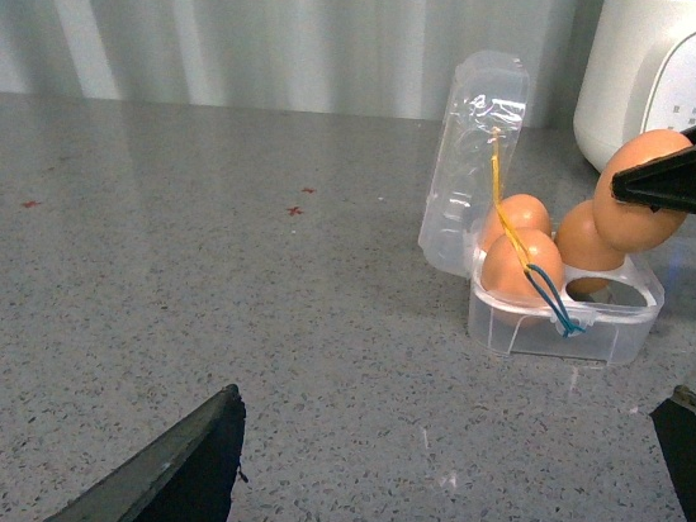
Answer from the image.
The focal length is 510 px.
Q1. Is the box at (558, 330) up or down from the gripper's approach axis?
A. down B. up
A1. A

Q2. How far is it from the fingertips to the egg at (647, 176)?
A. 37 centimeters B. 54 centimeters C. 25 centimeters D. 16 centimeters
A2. D

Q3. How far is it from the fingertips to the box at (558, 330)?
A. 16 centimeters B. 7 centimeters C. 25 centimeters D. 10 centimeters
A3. A

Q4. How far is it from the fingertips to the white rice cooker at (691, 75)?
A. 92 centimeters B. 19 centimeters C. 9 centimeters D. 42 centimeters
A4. D

